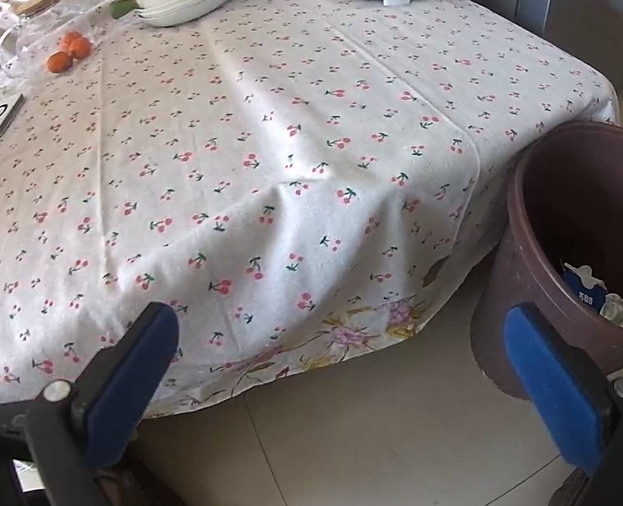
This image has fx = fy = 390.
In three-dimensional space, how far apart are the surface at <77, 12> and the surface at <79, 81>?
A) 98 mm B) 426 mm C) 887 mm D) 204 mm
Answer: D
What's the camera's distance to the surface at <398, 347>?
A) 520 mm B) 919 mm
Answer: A
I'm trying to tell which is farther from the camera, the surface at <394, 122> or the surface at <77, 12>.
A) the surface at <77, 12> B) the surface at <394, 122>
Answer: A
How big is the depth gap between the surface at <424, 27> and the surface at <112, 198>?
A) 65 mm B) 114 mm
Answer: B
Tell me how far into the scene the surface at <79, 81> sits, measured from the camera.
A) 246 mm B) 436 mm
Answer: B
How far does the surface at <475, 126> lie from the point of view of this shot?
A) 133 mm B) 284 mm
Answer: B
